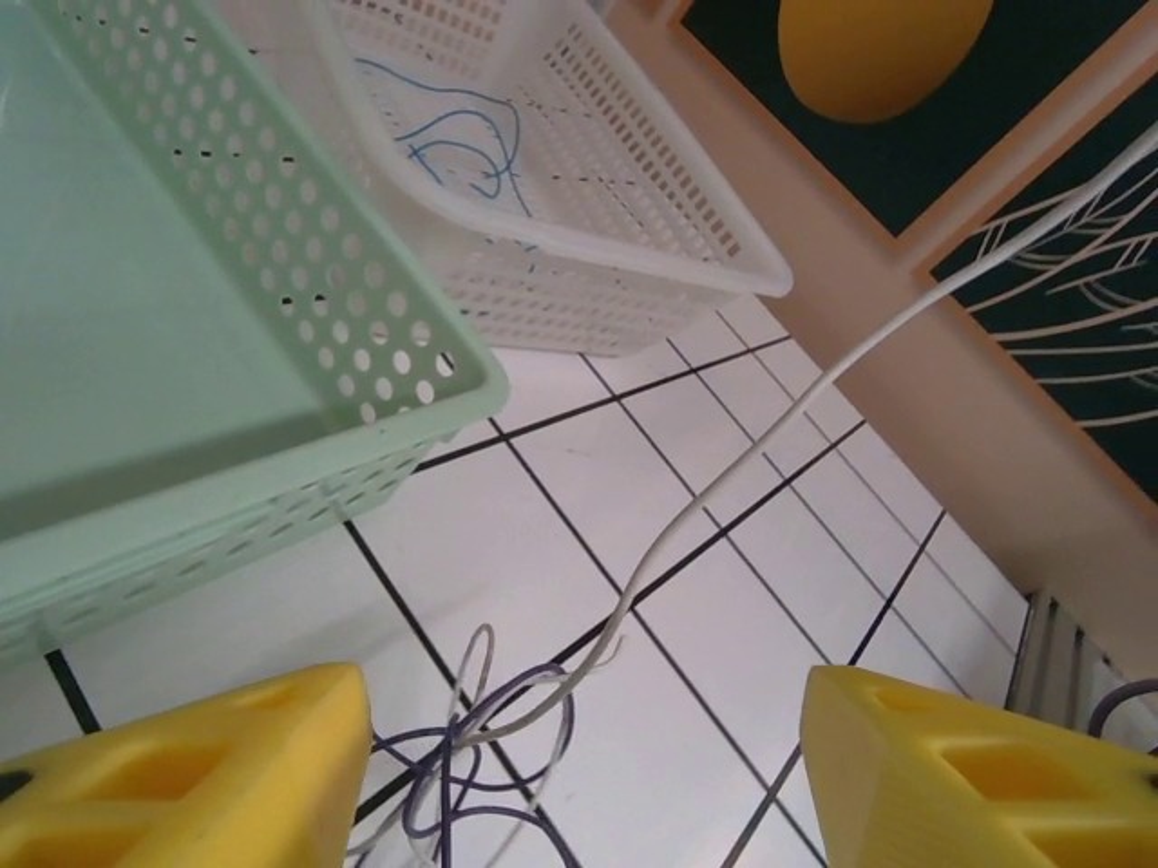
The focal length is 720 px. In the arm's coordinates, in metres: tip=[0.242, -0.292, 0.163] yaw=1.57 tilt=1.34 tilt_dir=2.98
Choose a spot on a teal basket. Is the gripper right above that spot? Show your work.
Teal basket: at (236, 360)
Going straight down, the gripper lands: below the image
Offset right in the image ~ -0.071 m
Offset up in the image ~ 0.185 m
Image right, in the arm's axes = (cos(yaw), sin(yaw)) = (cos(1.57), sin(1.57)) = (0.001, 1.000)
Image up, in the arm's axes = (-sin(yaw), cos(yaw)) = (-1.000, 0.001)
Move = offset right * image right + offset up * image up = -0.071 * (0.001, 1.000) + 0.185 * (-1.000, 0.001) = (-0.185, -0.071) m
Goal = tip + move = (0.242, -0.292) + (-0.185, -0.071) = (0.057, -0.363) m
Distance to move = sqrt((-0.185)**2 + (-0.071)**2) = 0.198 m
Lined up (within 0.02 m)? 0.198 >= 0.02, so no
